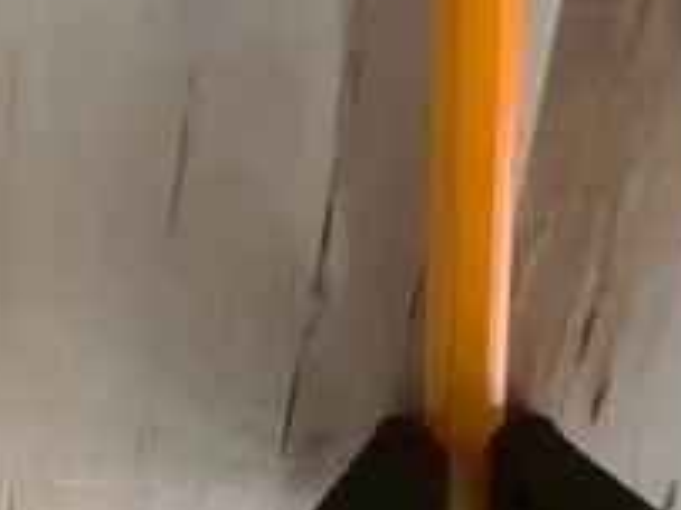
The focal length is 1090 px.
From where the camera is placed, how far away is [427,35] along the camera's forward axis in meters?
0.081

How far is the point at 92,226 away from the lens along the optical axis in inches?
3.40

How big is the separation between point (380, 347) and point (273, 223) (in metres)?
0.014

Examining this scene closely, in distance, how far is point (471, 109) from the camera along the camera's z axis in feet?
0.270

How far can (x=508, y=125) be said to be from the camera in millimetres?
83

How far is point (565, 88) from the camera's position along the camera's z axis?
0.082 meters

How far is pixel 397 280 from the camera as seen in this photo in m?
0.087

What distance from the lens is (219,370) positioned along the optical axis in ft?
0.296

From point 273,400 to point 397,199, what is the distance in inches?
0.80

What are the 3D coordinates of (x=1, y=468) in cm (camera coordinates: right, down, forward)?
(-2.9, 1.8, 9.4)

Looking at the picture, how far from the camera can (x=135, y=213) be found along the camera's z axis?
0.086m

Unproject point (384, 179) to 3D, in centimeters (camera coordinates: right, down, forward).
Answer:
(0.3, -0.6, 8.4)

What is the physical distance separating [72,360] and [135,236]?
0.012 metres

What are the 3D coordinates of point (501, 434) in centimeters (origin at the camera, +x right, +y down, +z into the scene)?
(1.4, 1.6, 9.4)

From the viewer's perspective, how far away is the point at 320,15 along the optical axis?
0.080 meters
